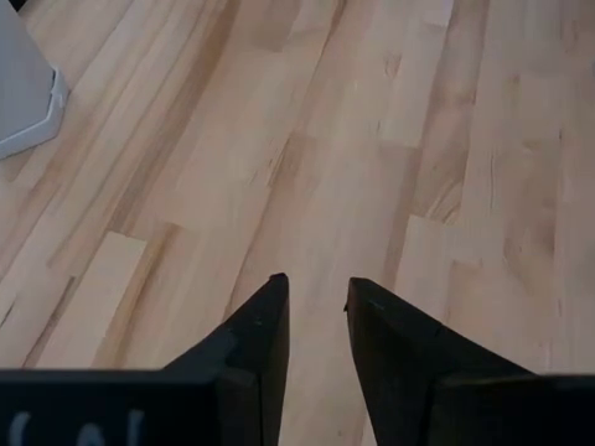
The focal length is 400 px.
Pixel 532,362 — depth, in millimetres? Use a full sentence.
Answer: Seen from the camera, pixel 532,362 lies at a depth of 346 mm.
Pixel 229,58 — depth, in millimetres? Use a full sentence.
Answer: Seen from the camera, pixel 229,58 lies at a depth of 475 mm.
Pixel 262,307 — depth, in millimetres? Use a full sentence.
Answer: Seen from the camera, pixel 262,307 lies at a depth of 83 mm.
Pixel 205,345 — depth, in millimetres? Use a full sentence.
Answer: Seen from the camera, pixel 205,345 lies at a depth of 67 mm.
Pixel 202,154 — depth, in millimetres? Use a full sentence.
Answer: Seen from the camera, pixel 202,154 lies at a depth of 419 mm.
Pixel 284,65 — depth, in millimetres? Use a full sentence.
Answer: Seen from the camera, pixel 284,65 lies at a depth of 473 mm.
